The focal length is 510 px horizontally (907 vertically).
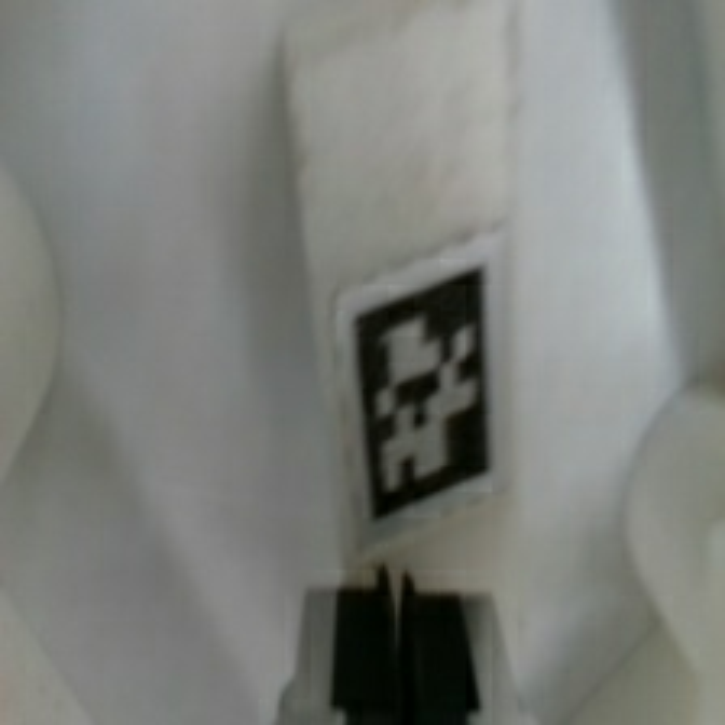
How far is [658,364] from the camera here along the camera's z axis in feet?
0.397

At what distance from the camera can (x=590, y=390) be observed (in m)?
0.120

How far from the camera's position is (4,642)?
0.337 feet

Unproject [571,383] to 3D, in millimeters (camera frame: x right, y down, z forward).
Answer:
(47, 3, 118)

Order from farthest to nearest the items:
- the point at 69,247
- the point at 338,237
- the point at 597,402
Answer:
1. the point at 597,402
2. the point at 69,247
3. the point at 338,237

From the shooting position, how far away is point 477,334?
0.257 ft

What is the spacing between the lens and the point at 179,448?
0.347 feet

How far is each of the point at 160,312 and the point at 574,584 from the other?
0.345 ft

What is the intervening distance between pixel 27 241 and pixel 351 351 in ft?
0.186

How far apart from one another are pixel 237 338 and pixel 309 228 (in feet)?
0.125

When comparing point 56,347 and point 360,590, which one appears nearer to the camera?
point 360,590

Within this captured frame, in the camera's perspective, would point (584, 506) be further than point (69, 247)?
Yes

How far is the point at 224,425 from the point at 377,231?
0.050m

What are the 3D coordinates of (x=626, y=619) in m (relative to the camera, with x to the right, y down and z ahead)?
(0.068, 0.039, 0.136)

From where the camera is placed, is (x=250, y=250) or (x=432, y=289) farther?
(x=250, y=250)

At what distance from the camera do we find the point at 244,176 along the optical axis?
0.097 m

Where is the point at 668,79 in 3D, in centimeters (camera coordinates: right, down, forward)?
(6.2, -3.2, 10.7)

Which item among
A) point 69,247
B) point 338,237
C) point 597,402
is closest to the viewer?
point 338,237

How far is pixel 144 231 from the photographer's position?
0.096 m

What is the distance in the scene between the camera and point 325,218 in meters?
0.070

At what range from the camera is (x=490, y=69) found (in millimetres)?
69

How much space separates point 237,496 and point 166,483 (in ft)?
0.048

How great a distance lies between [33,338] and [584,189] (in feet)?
0.346
